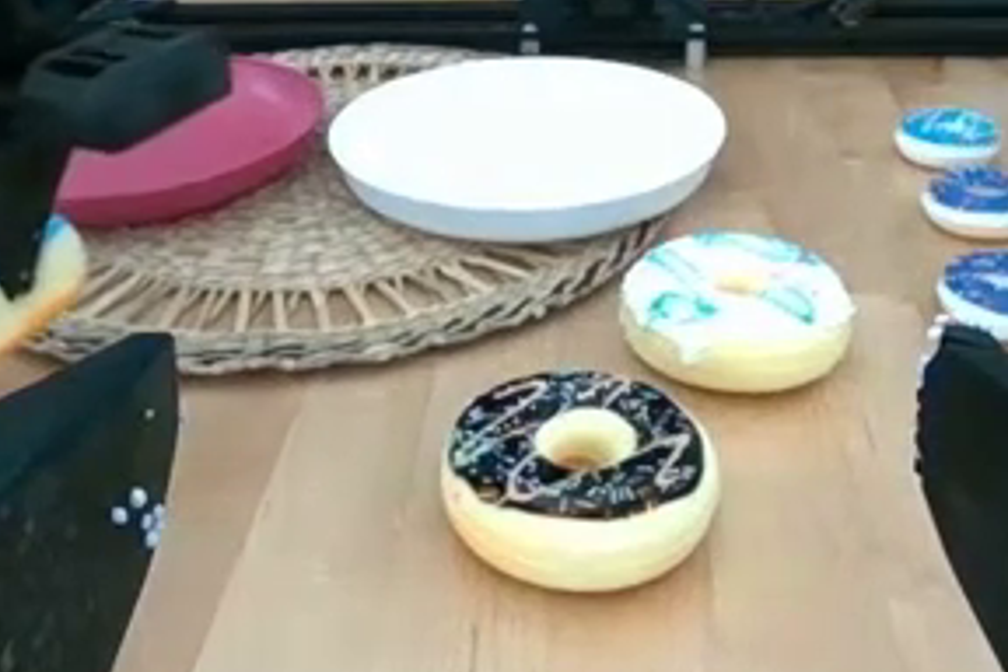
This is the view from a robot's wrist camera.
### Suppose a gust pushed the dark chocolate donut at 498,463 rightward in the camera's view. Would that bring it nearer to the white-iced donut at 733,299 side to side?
Yes

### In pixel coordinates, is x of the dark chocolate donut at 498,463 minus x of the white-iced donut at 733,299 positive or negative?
Negative

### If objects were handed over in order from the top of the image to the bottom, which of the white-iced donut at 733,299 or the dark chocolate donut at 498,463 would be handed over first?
The white-iced donut

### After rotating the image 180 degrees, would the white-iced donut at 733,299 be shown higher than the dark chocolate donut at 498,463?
No

